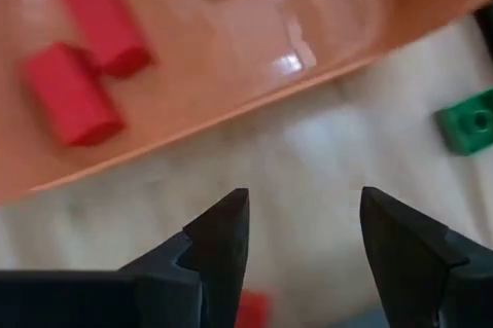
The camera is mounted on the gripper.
Compute the depth of the green block at (478,123) in camera coordinates. Tell me briefly.
The depth is 20.4 cm.
How long is the red block at (82,115) in reality? Tell me briefly.
Looks like 6.5 cm.
